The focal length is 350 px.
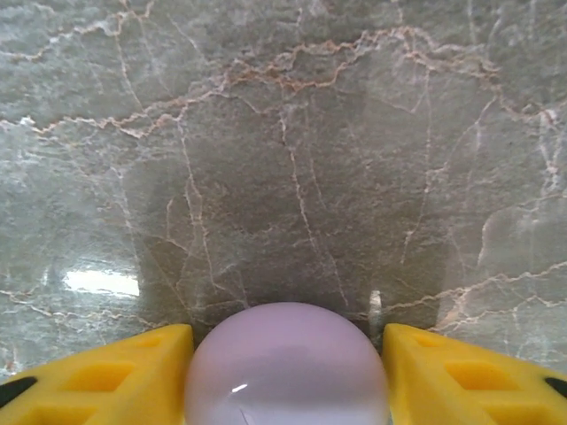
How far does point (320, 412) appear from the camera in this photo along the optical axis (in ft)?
0.233

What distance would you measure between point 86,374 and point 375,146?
7.4 centimetres

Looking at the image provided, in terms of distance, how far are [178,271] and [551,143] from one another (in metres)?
0.088

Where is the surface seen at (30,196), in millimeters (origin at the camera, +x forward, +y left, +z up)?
(78, 58, 3)

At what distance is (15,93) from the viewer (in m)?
0.070

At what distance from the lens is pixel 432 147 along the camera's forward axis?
2.87 inches

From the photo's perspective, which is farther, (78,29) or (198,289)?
(198,289)

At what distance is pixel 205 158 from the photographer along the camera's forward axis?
0.074 metres

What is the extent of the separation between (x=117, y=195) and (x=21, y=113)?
25 mm

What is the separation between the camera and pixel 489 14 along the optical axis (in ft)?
0.209

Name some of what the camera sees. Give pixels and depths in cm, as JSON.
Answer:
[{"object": "lilac case", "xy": [288, 372], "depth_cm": 7.1}]

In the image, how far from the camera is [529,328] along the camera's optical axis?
90mm

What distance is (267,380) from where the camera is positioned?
0.232 ft

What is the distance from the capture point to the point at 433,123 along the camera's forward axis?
7.1 centimetres

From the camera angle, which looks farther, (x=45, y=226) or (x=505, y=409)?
(x=45, y=226)

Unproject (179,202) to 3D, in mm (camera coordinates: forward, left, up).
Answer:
(78, 24, 2)

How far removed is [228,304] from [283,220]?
0.027m

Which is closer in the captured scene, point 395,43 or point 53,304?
point 395,43
